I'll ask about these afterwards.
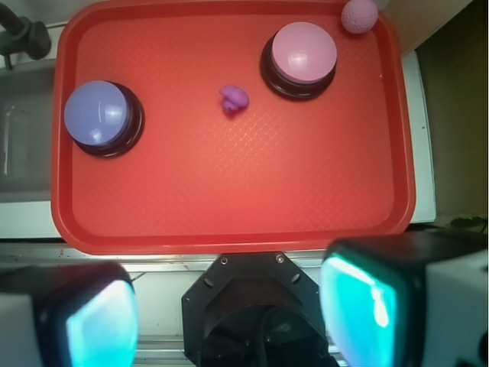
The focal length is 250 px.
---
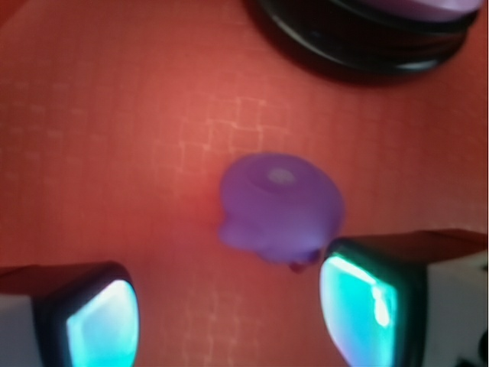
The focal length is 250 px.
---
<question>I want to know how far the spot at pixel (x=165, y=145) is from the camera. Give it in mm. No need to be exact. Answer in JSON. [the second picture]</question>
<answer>{"value_mm": 95}</answer>
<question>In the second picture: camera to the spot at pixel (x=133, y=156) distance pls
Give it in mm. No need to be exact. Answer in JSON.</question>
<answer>{"value_mm": 94}</answer>
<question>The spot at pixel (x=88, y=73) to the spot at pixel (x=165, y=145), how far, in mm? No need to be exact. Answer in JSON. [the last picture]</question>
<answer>{"value_mm": 42}</answer>
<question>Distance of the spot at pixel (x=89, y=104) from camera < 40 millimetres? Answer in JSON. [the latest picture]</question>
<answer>{"value": false}</answer>
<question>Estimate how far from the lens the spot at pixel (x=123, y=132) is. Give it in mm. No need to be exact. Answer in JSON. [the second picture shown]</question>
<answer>{"value_mm": 94}</answer>
